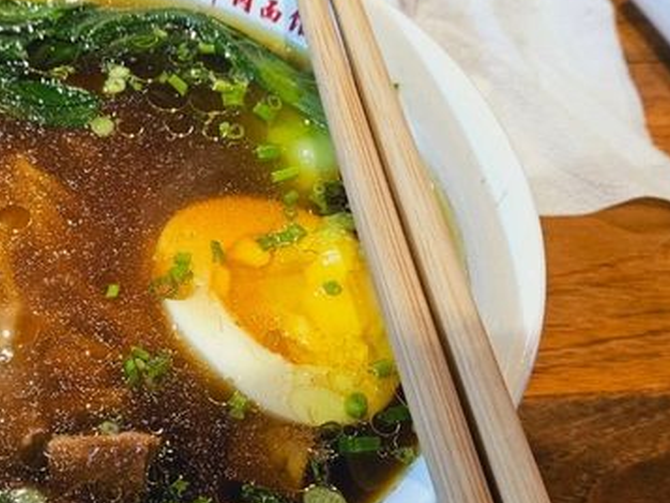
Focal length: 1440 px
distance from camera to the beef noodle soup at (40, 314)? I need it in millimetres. 285mm
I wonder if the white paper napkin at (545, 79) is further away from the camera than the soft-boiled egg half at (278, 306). yes
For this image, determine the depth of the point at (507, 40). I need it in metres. 0.36m
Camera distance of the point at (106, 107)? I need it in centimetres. 32cm
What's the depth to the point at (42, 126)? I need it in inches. 12in
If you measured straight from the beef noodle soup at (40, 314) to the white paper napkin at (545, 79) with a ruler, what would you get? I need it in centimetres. 15cm
